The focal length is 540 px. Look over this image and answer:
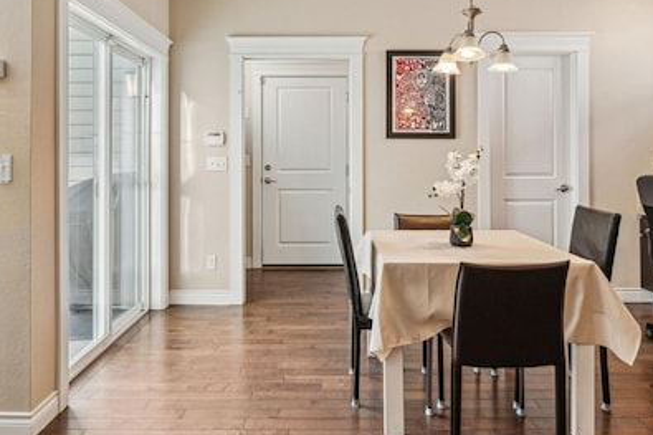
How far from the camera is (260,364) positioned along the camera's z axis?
325 centimetres

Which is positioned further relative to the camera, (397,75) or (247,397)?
(397,75)

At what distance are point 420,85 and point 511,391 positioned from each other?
8.17 feet

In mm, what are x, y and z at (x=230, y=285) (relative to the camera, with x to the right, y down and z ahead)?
(-809, 556, 4529)

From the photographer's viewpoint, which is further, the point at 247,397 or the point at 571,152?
the point at 571,152

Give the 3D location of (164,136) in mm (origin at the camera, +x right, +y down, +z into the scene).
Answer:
(-1316, -661, 4248)

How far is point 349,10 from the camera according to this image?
14.3ft

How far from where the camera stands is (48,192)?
2.46 m

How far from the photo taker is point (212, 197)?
4439 mm

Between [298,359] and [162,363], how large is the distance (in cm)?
82

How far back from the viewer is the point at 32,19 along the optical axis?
7.31 feet

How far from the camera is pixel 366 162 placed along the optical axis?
449 centimetres

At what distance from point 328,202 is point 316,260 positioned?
2.16 ft

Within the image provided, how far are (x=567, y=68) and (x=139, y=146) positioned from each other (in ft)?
11.9

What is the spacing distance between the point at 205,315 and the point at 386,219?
1.66 meters

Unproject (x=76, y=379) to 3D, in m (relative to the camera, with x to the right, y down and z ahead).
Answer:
(-1.39, 0.89, 3.02)

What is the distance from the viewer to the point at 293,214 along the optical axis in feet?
19.6

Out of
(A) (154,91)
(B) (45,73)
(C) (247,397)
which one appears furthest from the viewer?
(A) (154,91)

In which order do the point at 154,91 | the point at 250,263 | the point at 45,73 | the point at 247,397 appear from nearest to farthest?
the point at 45,73
the point at 247,397
the point at 154,91
the point at 250,263

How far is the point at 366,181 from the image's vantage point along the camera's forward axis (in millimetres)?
4508

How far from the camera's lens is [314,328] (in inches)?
155

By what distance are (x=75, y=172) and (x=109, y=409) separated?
4.26ft
